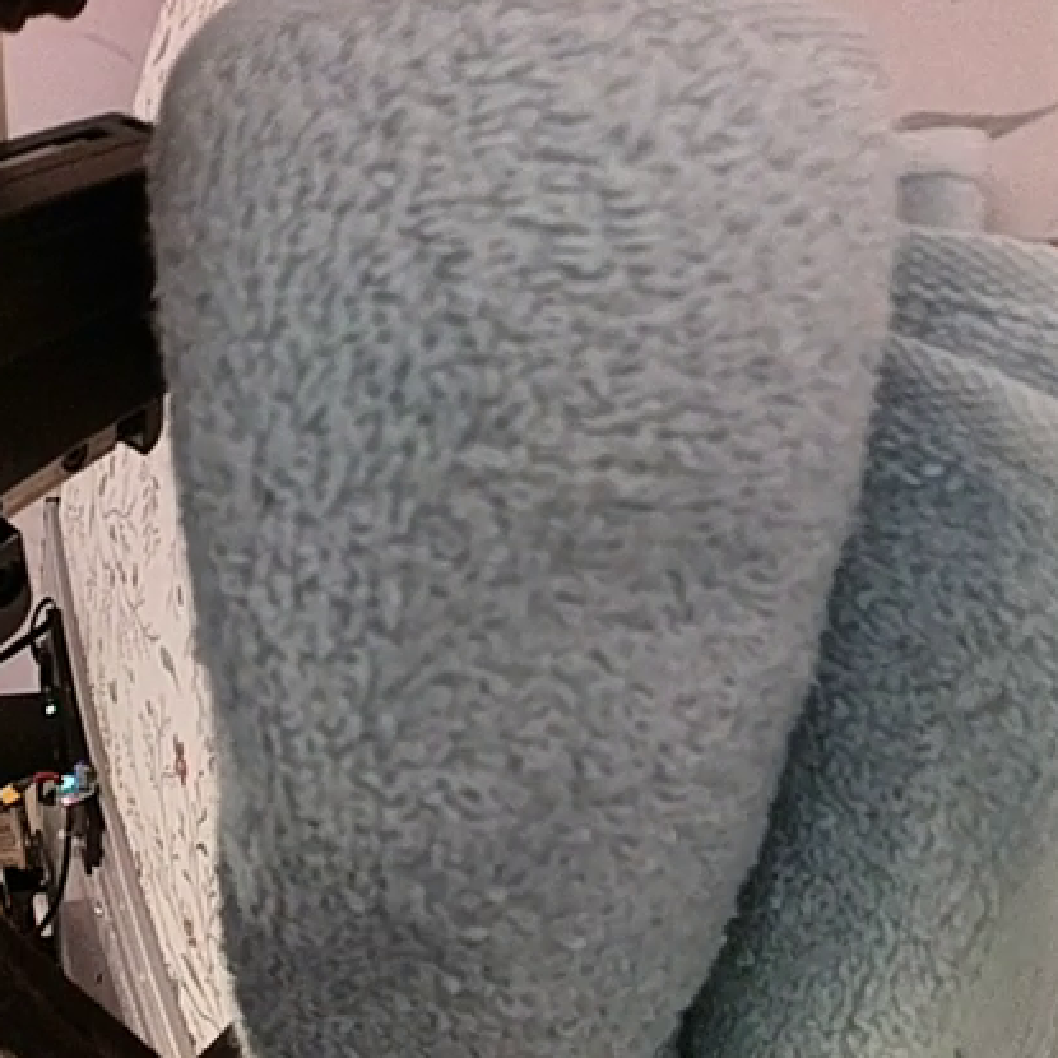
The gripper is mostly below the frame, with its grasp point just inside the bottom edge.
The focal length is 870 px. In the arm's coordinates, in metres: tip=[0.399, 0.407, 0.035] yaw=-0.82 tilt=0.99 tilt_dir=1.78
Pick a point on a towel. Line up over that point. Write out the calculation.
Towel: pixel (526, 271)
Spot straight below the gripper: (694, 984)
Offset right in the image ≈ 0.036 m (measured parallel to the ground, though from here the point appears left of the landing spot)
Offset up in the image ≈ 0.071 m
Image right, in the arm's axes = (cos(yaw), sin(yaw)) = (cos(-0.82), sin(-0.82)) = (0.682, -0.731)
Image up, in the arm's axes = (-sin(yaw), cos(yaw)) = (0.731, 0.682)
Move = offset right · image right + offset up · image up = 0.036 · (0.682, -0.731) + 0.071 · (0.731, 0.682) = (0.076, 0.022) m
Target = tip + move = (0.399, 0.407) + (0.076, 0.022) = (0.475, 0.429) m
Distance to move = √(0.076² + 0.022²) = 0.079 m
Lined up before the move (within 0.02 m)? 0.079 ≥ 0.02, so no
